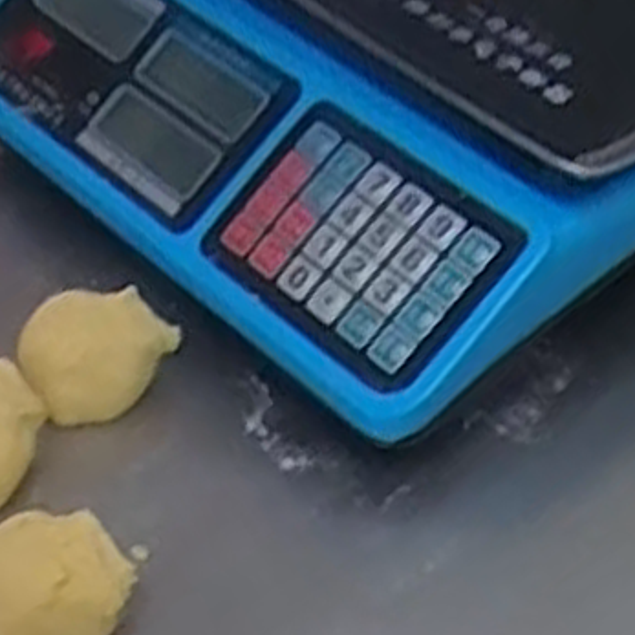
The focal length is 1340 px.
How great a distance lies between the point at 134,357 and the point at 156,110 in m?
0.131

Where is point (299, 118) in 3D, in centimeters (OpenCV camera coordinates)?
(-0.8, -8.7, 59.6)

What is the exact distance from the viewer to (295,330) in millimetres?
560

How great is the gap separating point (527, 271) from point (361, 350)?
7.3cm

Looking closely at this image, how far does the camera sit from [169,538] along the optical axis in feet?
1.742

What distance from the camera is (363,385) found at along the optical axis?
0.535 m

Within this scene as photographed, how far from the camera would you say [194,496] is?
1.792ft

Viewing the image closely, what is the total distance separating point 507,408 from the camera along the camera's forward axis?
588mm

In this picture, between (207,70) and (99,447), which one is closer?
(99,447)

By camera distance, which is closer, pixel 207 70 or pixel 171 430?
pixel 171 430

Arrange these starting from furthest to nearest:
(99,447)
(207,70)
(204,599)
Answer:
(207,70), (99,447), (204,599)

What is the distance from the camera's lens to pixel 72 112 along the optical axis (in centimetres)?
64.7

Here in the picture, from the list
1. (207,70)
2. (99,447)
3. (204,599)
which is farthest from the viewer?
(207,70)

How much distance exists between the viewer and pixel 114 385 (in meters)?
0.564

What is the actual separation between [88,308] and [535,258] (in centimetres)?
18.8

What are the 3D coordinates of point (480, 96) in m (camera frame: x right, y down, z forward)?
(0.071, -0.096, 0.592)

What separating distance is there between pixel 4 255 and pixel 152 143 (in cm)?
10.1

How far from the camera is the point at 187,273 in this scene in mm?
588

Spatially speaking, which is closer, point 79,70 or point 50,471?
point 50,471

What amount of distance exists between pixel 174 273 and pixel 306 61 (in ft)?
0.377

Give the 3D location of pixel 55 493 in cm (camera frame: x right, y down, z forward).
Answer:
(-10.7, 7.2, 54.3)

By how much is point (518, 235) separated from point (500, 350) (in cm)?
4.7

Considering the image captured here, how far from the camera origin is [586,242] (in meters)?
0.546
